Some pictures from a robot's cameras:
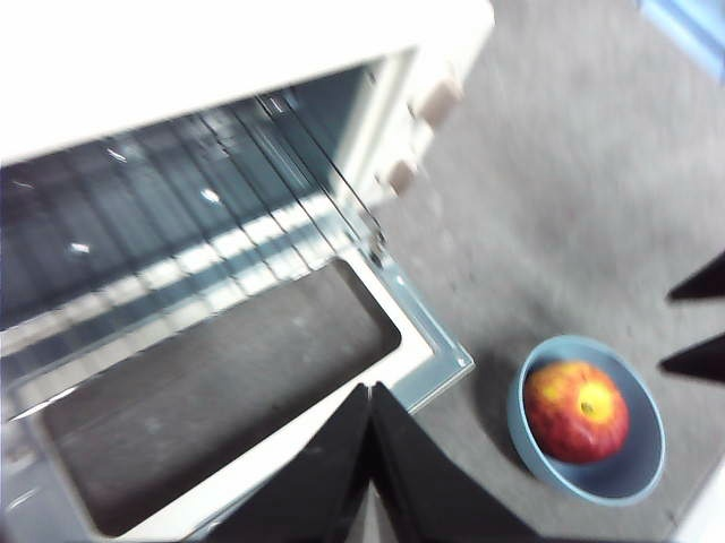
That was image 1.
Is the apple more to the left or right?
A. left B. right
B
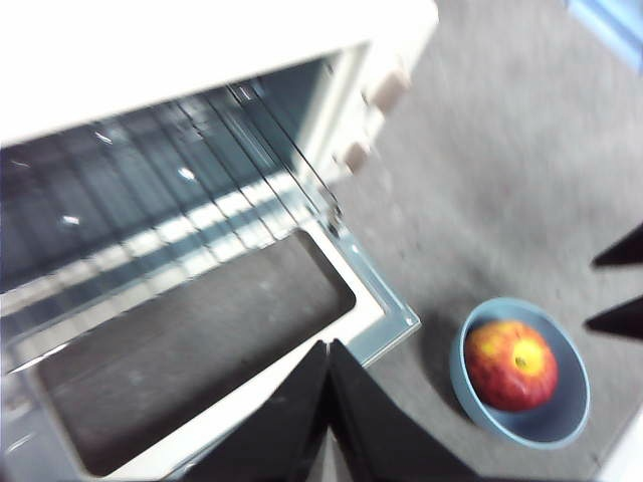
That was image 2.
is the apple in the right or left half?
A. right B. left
A
